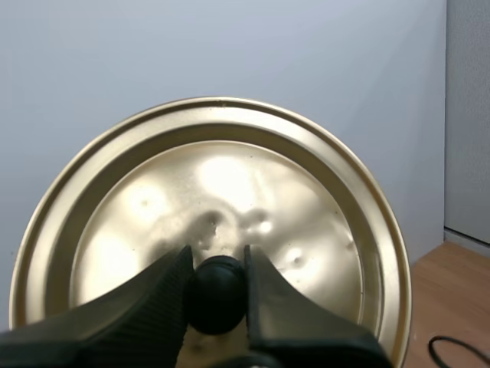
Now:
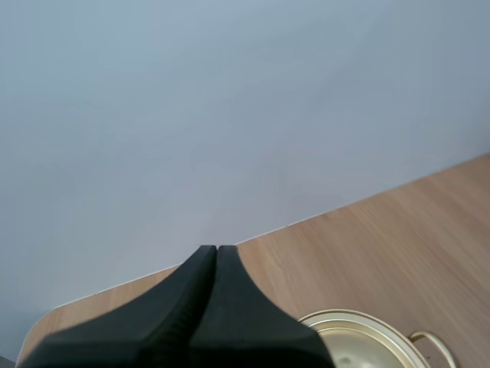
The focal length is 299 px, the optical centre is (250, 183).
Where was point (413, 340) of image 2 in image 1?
out of view
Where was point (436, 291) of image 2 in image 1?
out of view
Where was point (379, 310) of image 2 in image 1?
out of view
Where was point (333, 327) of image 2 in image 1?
out of view
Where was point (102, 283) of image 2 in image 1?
out of view
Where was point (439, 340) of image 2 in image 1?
out of view
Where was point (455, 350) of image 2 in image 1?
out of view
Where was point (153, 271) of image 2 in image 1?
out of view
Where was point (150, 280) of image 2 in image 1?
out of view
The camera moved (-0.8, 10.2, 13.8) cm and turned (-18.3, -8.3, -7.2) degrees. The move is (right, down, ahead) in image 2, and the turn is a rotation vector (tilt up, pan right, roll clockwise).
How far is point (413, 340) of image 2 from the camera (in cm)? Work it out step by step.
Match in image 1: out of view, so can't triangulate
Depth ≈ 36.8 cm
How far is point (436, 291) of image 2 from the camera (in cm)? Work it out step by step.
Match in image 1: out of view, so can't triangulate
Depth ≈ 40.7 cm
